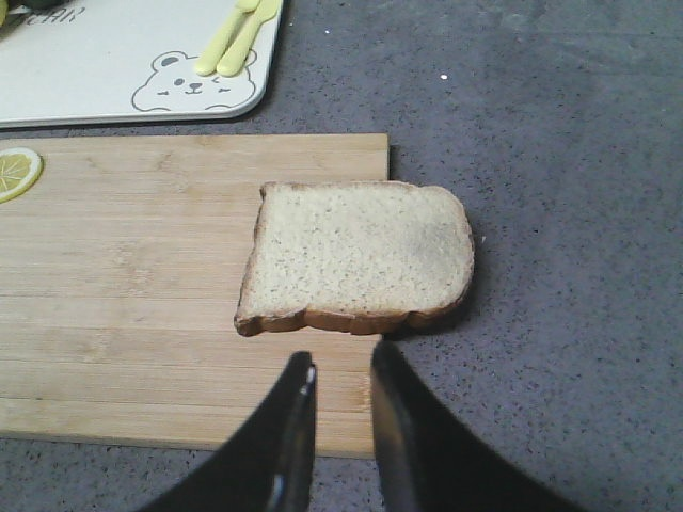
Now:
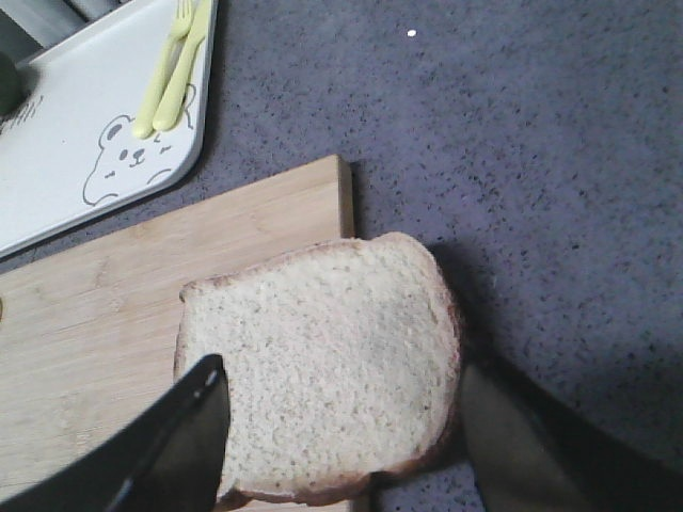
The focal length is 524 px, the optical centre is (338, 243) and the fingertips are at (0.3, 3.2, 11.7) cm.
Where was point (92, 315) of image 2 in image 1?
[153, 189]
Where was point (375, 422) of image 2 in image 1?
[414, 287]
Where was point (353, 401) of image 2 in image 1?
[400, 273]
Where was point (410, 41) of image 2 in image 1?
[442, 81]
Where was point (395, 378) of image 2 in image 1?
[430, 265]
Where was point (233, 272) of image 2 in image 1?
[310, 183]
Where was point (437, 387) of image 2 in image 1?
[457, 275]
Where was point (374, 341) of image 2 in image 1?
[417, 244]
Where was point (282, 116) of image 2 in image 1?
[333, 99]
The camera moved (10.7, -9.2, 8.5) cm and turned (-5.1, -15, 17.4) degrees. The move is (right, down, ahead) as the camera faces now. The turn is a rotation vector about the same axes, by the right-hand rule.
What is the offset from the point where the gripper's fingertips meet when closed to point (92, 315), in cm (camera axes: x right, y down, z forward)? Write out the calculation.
Match in image 1: (153, 189)
Lens distortion: small
With the camera's turn undone = (153, 189) rotated by (5.1, 15, -17.4) degrees = (280, 181)
Parallax in x = 280 - 92 = 188 px
Pixels from centre = 280 - 338 = -58 px
Depth = (focal length * move right - pixels from centre * move ahead) / parallax = (524 * 10.7 - (-58) * 8.5) / 188 = (5606.8 - (-493)) / 188 = 6099.8 / 188 = 32.4 cm
Right of the camera = (x - centre x) * depth / focal length = (92 - 338) * 32.4 / 524 = -15.2 cm
Down from the camera = (y - centre y) * depth / focal length = (315 - 243) * 32.4 / 524 = 4.5 cm
From the fingertips = (right, down, depth) - fingertips = (-15.2, 4.5, 32.4) - (0.3, 3.2, 11.7) = (-15.5, 1.3, 20.7) cm
Between the fingers? no
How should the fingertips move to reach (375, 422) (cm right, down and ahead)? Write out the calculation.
Match in image 1: (414, 287)
Lens distortion: small
With the camera's turn undone = (414, 287) rotated by (5.1, 15, -17.4) degrees = (564, 194)
Parallax in y = 194 - 422 = -228 px
Pixels from centre = 194 - 243 = -49 px
Depth = (focal length * move down - pixels from centre * move ahead) / parallax = (524 * (-9.2) - (-49) * 8.5) / (-228) = (-4820.8 - (-416.5)) / (-228) = -4404.3 / (-228) = 19.3 cm
Right of the camera = (x - centre x) * depth / focal length = (375 - 338) * 19.3 / 524 = 1.4 cm
Down from the camera = (y - centre y) * depth / focal length = (422 - 243) * 19.3 / 524 = 6.6 cm
From the fingertips = (right, down, depth) - fingertips = (1.4, 6.6, 19.3) - (0.3, 3.2, 11.7) = (1.1, 3.4, 7.6) cm
Between the fingers? no
